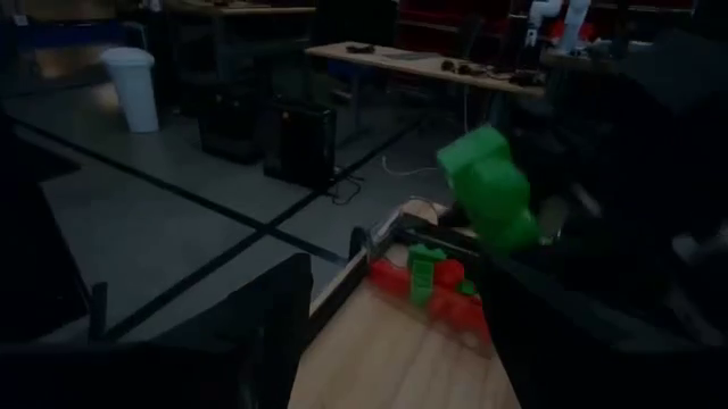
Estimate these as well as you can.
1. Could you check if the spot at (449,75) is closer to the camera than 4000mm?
Yes.
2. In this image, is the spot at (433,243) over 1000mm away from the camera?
No.
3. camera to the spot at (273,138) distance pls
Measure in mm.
About 2583mm.
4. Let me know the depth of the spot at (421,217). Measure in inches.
About 30in.
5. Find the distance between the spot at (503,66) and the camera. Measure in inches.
About 117in.
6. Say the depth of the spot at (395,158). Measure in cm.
About 315cm.
